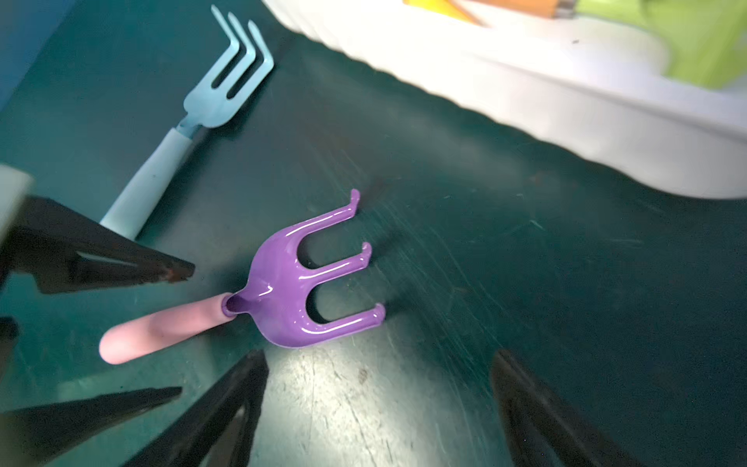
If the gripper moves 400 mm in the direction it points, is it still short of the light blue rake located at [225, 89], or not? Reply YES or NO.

NO

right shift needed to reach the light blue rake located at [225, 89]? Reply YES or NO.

NO

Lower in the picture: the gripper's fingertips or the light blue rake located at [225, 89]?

the gripper's fingertips

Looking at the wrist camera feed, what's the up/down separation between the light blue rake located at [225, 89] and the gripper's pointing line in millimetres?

84 mm up

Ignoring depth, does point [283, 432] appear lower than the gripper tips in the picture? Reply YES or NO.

YES

